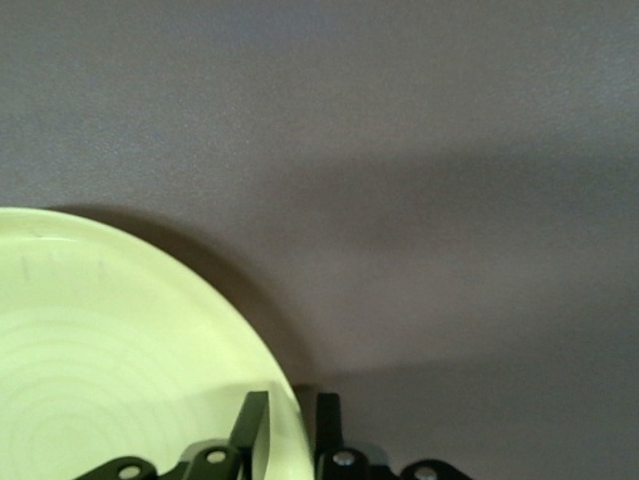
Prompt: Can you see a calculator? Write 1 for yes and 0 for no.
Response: 0

Prompt: How far away from the viewer does the yellow plate at (74, 383) sit (centimeters)? Answer in a sentence.
Response: Seen from the camera, the yellow plate at (74, 383) lies at a depth of 15.6 cm.

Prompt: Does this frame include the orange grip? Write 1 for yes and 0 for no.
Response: 0

Prompt: For this image, determine the depth of point (288, 398). (in centimeters) Answer in a sentence.
Response: The distance between the lens and point (288, 398) is 14.7 cm.

Prompt: What's the depth of point (502, 121) in this frame (centimeters)? Answer in a sentence.
Response: Seen from the camera, point (502, 121) lies at a depth of 14.9 cm.

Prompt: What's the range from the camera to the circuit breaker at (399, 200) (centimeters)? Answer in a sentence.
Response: I don't see the circuit breaker anywhere in the frame.

